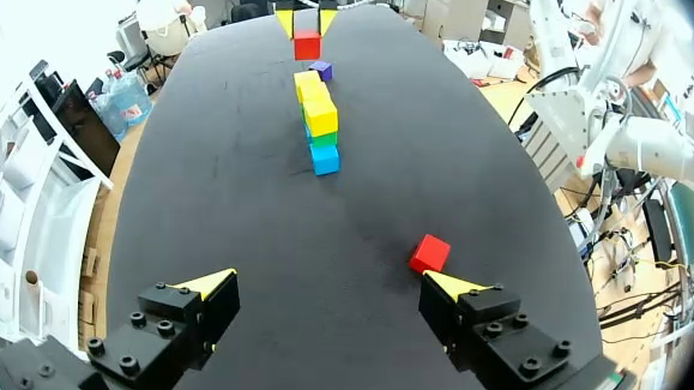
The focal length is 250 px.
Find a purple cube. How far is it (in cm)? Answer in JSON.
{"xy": [329, 75], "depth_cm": 43.2}
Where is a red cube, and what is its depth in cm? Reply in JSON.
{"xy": [429, 257], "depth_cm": 22.7}
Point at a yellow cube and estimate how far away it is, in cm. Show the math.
Location: (320, 111)
Edges: (318, 98), (324, 134)
Size in the image = sqrt((324 - 318)^2 + (134 - 98)^2) = 36 px
Physical size ≈ 4.0 cm
Distance from the camera = focal length * physical size / size in the image = 250 * 4.0 / 36 = 27.8 cm
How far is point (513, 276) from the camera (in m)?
0.228
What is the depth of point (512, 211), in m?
0.277
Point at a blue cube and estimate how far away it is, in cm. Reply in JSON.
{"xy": [325, 157], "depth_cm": 30.2}
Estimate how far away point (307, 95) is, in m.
0.277
